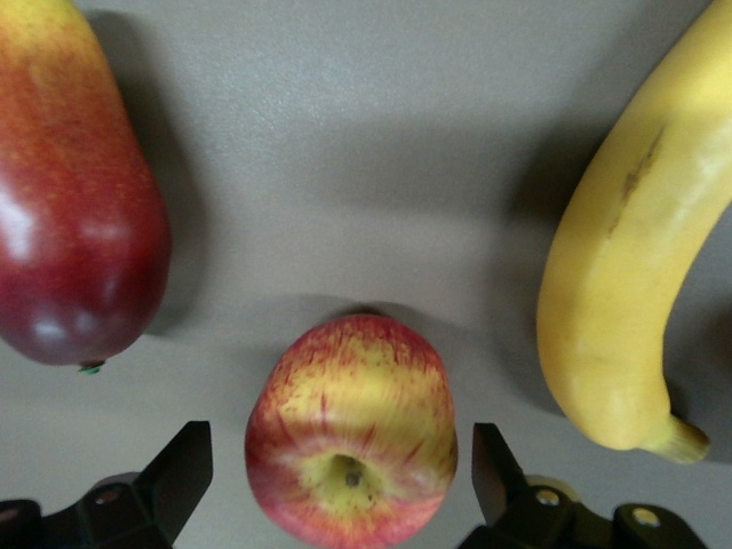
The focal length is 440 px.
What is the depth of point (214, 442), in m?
0.21
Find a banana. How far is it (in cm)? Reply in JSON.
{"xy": [630, 251], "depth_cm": 12.8}
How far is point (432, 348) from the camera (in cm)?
17.5
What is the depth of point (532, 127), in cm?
15.5
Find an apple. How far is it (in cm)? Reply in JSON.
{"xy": [351, 430], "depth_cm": 12.5}
